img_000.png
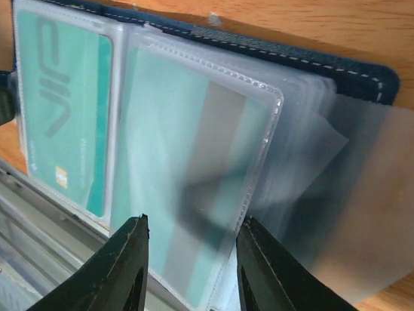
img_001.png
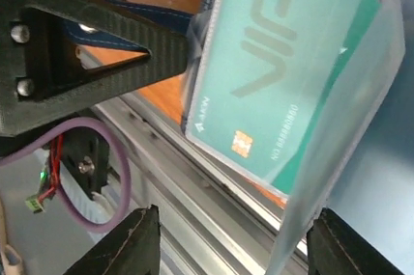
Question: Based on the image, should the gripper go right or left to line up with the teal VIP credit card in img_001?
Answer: right

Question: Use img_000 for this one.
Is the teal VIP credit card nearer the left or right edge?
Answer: left

